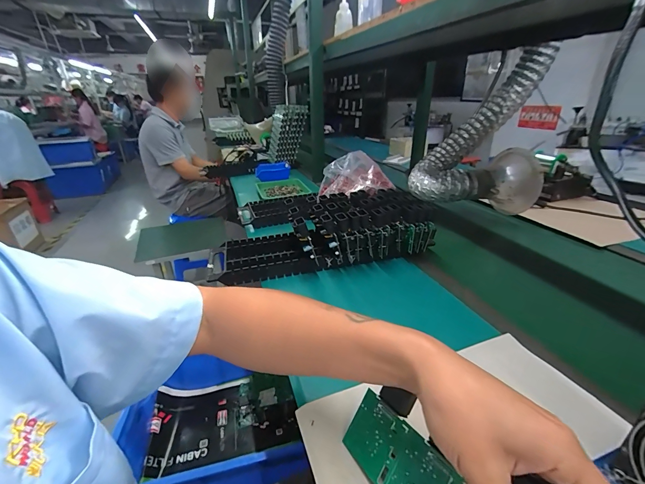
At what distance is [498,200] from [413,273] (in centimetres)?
40.4

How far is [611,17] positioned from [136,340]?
0.97m

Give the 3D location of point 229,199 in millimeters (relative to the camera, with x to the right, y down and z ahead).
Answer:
(-549, -250, 1841)

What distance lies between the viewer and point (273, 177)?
3.872 ft

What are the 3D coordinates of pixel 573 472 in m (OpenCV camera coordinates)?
(0.143, 0.131, 0.177)

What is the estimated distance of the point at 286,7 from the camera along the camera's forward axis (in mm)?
1433

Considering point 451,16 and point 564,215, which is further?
point 564,215

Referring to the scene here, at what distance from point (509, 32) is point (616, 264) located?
23.77 inches

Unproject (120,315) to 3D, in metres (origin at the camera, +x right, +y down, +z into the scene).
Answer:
(-0.162, 0.059, 0.250)

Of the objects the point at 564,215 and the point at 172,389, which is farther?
the point at 172,389

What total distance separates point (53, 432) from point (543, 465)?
329mm

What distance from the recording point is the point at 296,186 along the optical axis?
1146 millimetres

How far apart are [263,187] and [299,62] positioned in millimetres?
676

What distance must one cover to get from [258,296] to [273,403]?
74.7 cm

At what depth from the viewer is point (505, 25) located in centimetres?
74.7

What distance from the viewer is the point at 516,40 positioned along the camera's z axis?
0.79 meters

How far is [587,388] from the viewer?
0.36 m

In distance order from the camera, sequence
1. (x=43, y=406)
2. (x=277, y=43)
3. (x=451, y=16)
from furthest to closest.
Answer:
(x=277, y=43) > (x=451, y=16) > (x=43, y=406)

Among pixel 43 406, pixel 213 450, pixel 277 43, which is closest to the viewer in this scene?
pixel 43 406

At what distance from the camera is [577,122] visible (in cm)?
210.0

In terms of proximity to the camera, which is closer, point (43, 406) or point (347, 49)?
point (43, 406)

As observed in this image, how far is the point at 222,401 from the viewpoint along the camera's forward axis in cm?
100.1

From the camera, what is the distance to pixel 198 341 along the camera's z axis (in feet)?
1.06
